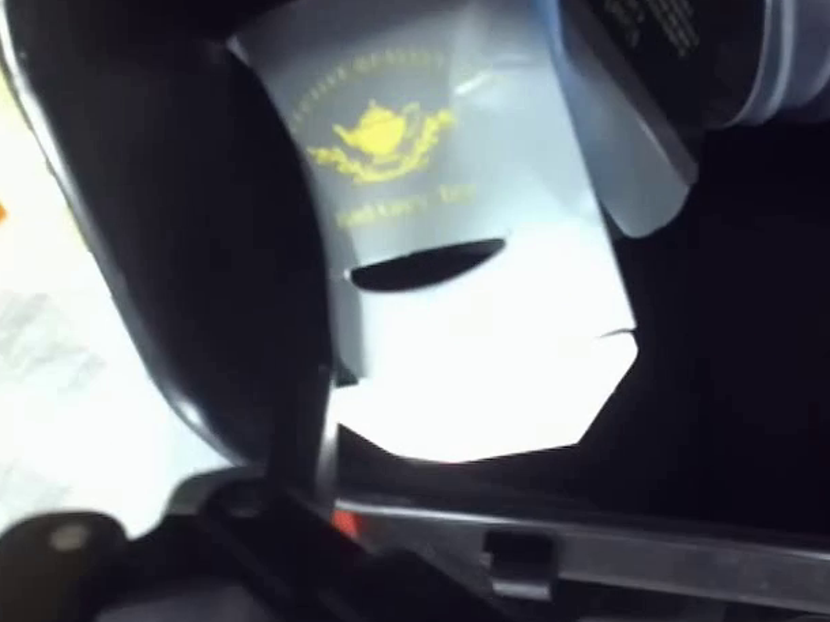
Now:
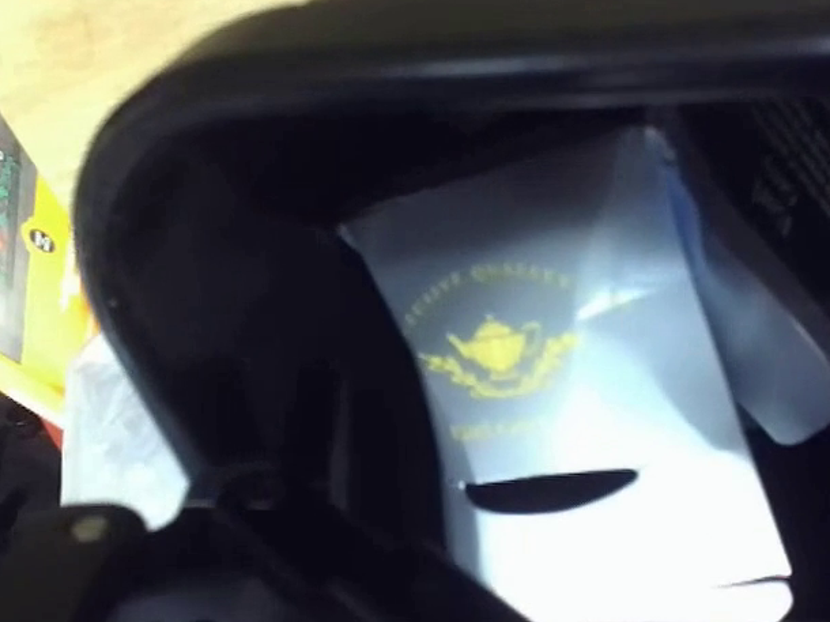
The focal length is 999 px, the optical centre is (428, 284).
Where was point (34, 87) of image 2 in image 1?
out of view
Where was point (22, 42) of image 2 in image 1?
out of view
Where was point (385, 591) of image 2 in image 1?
on the gripper
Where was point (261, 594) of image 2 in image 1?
on the gripper
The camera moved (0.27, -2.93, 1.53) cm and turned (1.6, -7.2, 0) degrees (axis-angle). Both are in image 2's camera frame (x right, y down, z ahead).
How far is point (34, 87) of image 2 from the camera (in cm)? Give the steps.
In image 1: out of view, so can't triangulate
Depth by eye ≈ 34.4 cm
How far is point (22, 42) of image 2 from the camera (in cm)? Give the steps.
In image 1: out of view, so can't triangulate
Depth by eye ≈ 33.2 cm
